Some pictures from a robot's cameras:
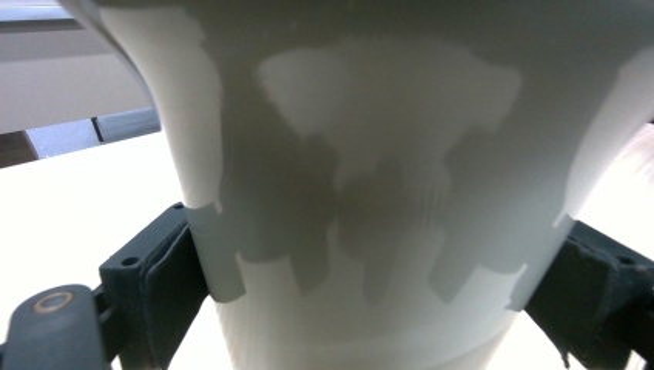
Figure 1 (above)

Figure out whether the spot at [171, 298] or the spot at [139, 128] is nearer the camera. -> the spot at [171, 298]
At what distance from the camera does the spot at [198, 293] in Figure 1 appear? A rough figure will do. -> 3 inches
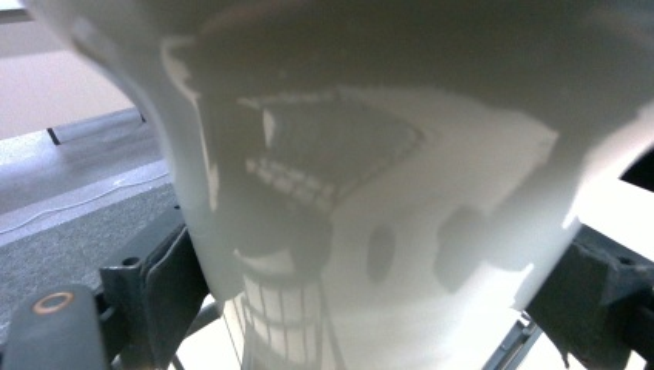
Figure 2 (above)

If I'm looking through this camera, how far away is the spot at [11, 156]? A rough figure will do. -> 60 inches
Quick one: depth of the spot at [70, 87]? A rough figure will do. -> 44 inches
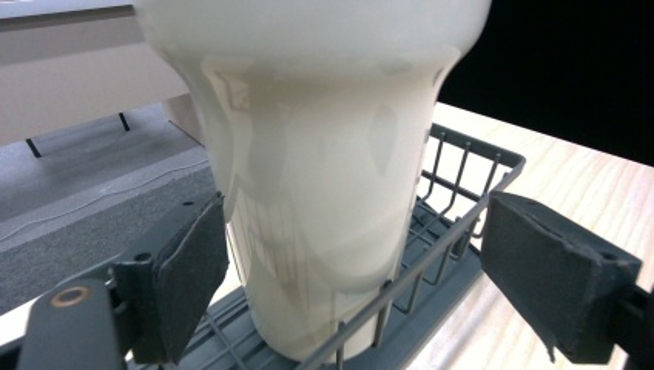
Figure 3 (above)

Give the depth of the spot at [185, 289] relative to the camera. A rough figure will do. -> 3 inches
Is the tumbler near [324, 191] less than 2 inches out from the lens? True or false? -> false
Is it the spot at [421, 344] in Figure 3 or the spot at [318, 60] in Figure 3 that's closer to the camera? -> the spot at [318, 60] in Figure 3
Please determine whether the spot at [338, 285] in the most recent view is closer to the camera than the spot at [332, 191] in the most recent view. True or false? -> false
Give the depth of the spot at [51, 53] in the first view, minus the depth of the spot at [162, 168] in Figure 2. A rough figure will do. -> -12 inches
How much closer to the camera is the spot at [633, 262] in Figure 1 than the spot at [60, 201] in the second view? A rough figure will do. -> 49 inches
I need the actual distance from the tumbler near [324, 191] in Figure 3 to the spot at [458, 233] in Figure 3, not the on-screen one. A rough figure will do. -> 4 inches
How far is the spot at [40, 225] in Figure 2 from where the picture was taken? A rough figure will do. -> 47 inches
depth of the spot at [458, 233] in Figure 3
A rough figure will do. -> 6 inches
